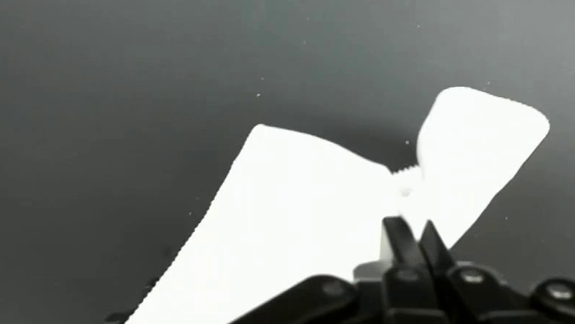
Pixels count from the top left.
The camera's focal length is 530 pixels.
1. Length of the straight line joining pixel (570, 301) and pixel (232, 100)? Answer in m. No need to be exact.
Around 0.34 m.
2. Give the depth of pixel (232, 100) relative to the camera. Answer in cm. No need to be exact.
Around 43 cm.
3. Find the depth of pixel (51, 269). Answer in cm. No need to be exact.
Around 46 cm.
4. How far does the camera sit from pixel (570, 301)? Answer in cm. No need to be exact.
Around 11 cm.
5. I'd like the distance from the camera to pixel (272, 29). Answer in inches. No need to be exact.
Around 16 in.
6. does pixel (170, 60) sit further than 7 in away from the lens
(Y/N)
Y.
